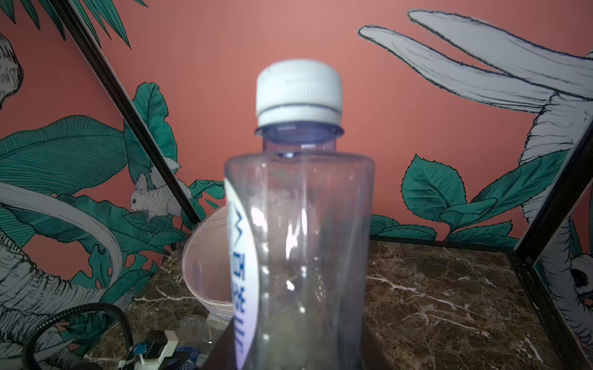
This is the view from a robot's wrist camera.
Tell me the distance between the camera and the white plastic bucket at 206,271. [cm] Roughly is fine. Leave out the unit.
44
